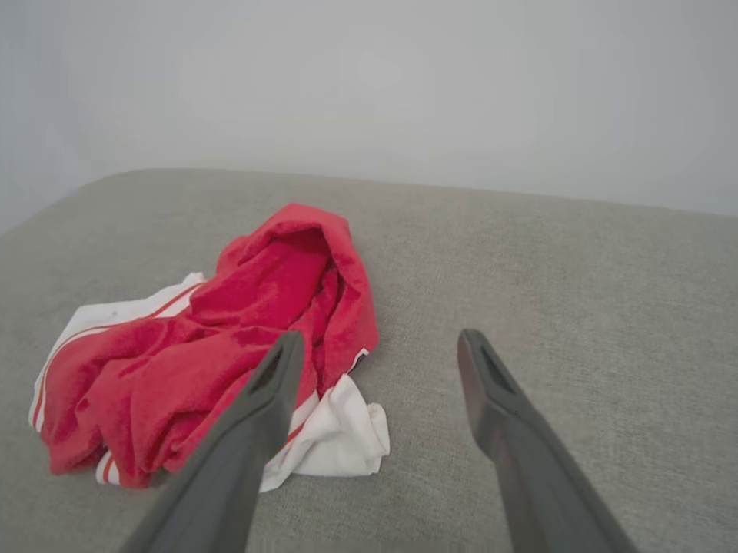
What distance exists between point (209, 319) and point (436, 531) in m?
0.17

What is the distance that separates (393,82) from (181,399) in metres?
0.49

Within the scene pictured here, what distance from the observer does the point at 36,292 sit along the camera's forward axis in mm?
356

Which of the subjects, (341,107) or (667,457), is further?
(341,107)

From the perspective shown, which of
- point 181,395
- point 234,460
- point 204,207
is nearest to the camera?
point 234,460

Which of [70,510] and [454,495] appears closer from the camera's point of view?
[454,495]

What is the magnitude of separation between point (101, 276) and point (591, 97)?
57.6 centimetres

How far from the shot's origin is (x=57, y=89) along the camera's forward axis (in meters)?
0.75

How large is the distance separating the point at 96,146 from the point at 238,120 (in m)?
0.41

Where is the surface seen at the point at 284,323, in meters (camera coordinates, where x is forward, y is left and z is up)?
(0.229, 0.050, -0.028)

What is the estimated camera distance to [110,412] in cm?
18.5

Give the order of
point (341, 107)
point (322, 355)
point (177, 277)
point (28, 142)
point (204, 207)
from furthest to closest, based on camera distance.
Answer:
point (28, 142), point (341, 107), point (204, 207), point (177, 277), point (322, 355)

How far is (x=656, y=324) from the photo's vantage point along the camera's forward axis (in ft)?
0.80

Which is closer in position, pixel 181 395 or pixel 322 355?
pixel 181 395

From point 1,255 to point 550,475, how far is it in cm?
58.8

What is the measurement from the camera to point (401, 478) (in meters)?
0.20

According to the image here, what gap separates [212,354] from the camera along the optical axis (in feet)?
0.64

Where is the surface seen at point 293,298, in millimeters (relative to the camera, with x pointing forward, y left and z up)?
(236, 46, -14)

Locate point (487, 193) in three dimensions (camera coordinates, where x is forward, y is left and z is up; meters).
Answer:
(0.409, -0.127, 0.088)

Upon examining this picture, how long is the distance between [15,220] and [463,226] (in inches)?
39.26

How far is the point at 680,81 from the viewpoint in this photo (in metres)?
0.42

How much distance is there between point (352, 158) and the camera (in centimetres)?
61.9

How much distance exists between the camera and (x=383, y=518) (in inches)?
7.35
